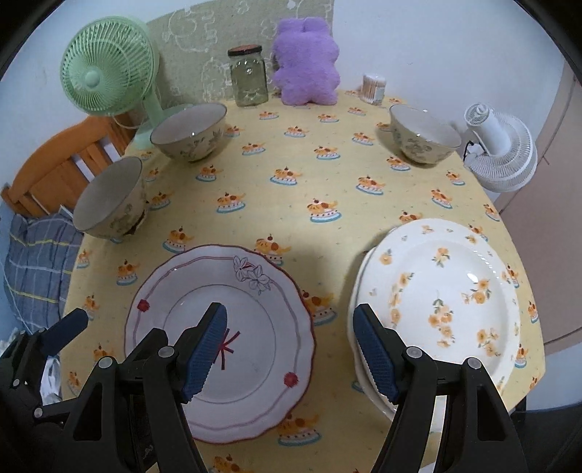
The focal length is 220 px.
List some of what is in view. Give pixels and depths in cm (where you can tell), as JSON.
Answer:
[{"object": "white fan", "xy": [502, 149]}, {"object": "purple plush toy", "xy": [306, 62], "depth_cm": 32.3}, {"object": "green fan", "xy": [109, 73]}, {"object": "cotton swab pot", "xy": [373, 87], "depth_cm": 38.0}, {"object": "glass jar", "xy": [251, 76]}, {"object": "yellow patterned cloth", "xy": [291, 204], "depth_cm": 26.5}]

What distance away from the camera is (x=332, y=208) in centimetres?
26.1

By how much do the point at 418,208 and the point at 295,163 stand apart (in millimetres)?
182

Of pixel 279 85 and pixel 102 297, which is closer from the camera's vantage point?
pixel 102 297

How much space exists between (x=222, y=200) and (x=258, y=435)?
25.8 cm

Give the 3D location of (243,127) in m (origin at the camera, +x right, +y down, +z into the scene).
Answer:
(-0.085, -0.225, 0.364)

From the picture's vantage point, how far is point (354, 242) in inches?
9.30

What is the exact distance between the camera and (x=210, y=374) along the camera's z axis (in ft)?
0.554

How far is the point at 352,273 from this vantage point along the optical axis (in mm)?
219

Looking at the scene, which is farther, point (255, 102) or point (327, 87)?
point (255, 102)

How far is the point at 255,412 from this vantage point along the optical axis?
0.139 metres

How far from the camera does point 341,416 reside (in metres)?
0.151

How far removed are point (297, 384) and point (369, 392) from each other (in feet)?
0.176

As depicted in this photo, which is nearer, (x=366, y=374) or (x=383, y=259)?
(x=366, y=374)

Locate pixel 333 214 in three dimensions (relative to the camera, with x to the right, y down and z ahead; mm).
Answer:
(51, -41, 256)

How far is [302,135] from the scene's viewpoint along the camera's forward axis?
34.0 centimetres

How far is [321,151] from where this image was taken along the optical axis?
317 mm

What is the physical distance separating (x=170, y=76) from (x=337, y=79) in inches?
15.53
